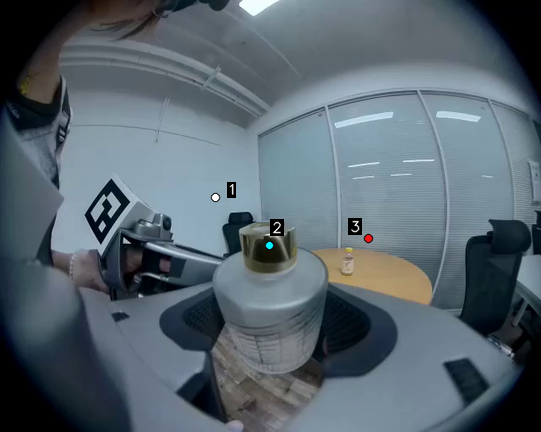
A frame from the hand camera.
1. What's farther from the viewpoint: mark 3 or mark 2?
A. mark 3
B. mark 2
A. mark 3
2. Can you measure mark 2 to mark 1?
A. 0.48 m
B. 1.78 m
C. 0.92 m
B. 1.78 m
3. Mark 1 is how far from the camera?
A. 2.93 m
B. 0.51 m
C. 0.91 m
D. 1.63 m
D. 1.63 m
